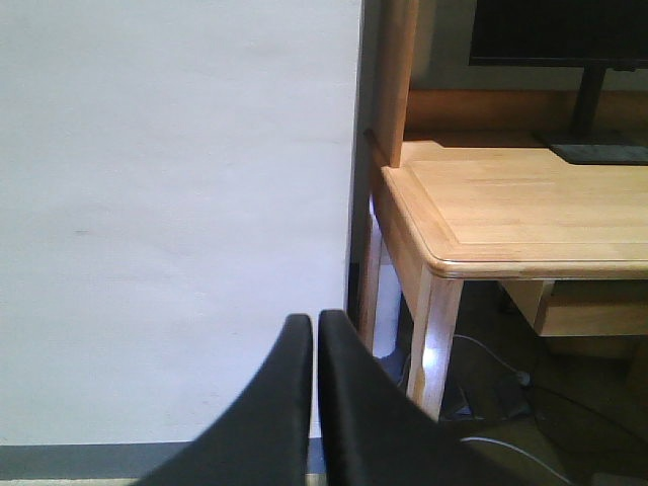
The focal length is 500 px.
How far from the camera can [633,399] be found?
1.352m

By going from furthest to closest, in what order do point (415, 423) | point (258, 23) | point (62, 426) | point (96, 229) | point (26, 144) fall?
point (62, 426)
point (96, 229)
point (26, 144)
point (258, 23)
point (415, 423)

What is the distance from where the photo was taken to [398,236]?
0.724 metres

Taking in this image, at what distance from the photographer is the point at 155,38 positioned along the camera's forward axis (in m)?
0.704

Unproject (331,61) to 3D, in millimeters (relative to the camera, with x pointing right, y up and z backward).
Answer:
(27, 234, -729)

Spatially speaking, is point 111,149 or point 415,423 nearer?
point 415,423

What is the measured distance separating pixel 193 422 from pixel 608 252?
32.53 inches

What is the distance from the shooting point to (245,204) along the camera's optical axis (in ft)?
2.708

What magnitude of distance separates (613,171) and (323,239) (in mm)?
479

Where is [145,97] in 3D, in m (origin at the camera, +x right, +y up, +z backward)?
(-0.246, 0.183, -0.740)

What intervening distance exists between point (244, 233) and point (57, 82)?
14.00 inches

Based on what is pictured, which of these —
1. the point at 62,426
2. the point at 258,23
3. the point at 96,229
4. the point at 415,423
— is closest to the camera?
the point at 415,423

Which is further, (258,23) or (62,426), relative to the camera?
(62,426)

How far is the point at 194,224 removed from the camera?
0.837m

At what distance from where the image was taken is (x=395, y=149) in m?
0.804

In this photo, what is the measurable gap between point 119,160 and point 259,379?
0.762 meters

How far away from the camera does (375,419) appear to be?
0.074 meters

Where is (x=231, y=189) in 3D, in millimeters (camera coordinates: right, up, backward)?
(-132, 53, -813)

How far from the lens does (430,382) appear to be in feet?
2.172

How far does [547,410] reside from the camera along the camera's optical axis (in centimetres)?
131.4

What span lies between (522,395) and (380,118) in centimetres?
91.0
